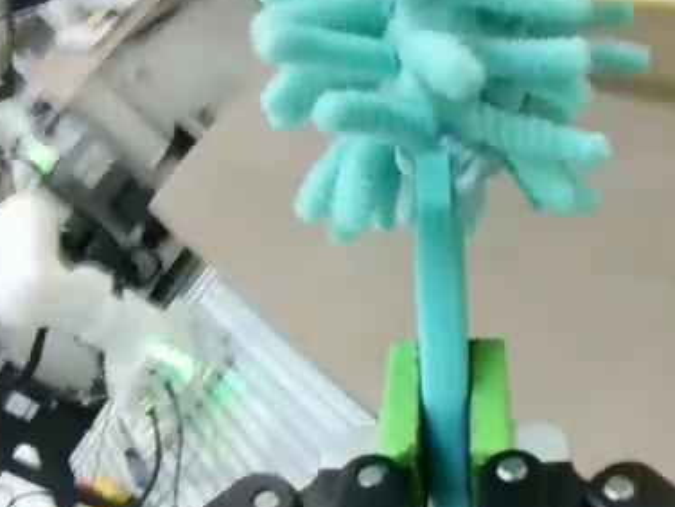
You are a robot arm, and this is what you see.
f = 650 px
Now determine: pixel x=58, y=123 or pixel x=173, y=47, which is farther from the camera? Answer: pixel x=173, y=47
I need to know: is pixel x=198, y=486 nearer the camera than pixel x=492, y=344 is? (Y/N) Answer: N
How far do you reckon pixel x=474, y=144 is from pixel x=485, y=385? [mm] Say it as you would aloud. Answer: forty-six millimetres
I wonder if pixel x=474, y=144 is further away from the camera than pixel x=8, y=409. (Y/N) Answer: N
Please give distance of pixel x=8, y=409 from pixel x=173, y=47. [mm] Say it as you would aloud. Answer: two thousand eight hundred sixty-six millimetres
